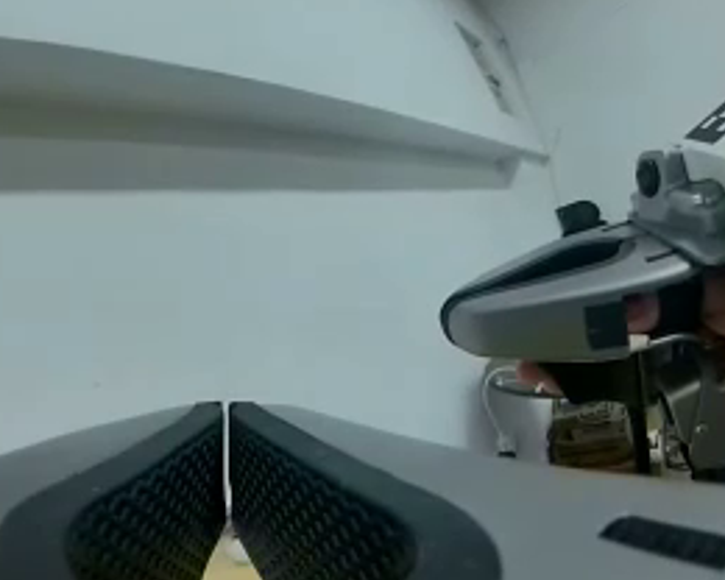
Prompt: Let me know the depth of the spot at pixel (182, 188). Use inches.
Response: Approximately 26.5 in.

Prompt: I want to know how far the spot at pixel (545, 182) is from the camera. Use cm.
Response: Approximately 263.7 cm.

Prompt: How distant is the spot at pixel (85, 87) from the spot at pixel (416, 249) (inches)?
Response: Approximately 38.9 in.

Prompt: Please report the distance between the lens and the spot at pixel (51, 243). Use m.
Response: Approximately 0.478 m.

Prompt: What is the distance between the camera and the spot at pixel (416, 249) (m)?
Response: Approximately 1.272 m.

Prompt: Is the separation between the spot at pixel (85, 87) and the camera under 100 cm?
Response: Yes.

